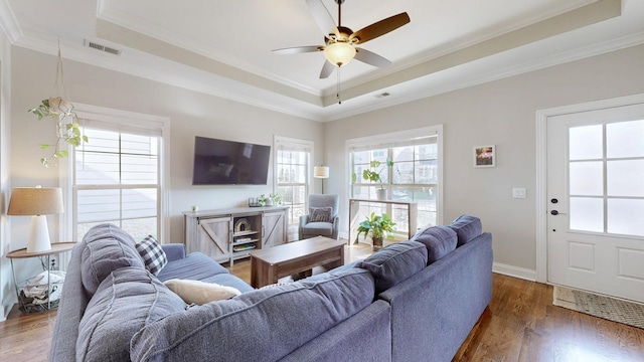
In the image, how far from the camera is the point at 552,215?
117 inches

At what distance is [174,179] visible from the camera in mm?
3615

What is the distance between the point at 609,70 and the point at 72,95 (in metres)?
5.76

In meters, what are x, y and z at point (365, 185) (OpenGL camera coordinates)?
(0.85, -0.09, -4.98)

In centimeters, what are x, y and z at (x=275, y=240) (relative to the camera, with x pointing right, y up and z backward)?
(-77, -99, -423)

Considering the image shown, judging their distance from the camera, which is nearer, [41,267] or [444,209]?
[41,267]

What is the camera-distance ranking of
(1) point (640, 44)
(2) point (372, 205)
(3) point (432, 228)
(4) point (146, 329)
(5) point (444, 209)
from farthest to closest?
(2) point (372, 205) > (5) point (444, 209) > (1) point (640, 44) > (3) point (432, 228) > (4) point (146, 329)

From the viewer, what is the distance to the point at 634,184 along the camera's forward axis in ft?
8.36

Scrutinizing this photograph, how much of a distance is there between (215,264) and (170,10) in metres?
2.50

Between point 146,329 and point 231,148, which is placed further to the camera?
point 231,148

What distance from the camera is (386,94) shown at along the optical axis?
411 cm

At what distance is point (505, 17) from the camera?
2.61 metres

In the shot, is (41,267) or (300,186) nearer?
(41,267)

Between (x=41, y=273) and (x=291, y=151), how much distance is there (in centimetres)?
370

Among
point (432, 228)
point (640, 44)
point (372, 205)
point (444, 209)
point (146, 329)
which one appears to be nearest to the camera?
point (146, 329)

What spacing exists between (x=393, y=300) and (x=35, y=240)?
3.20 m

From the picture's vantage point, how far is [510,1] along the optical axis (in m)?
2.39

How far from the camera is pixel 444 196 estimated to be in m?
3.84

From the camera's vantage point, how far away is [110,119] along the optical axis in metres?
3.09

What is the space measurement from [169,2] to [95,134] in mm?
1818

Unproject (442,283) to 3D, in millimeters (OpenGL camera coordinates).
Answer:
(713, -605, -1514)

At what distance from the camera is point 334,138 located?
5.42 meters

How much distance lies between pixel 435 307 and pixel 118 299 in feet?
4.86
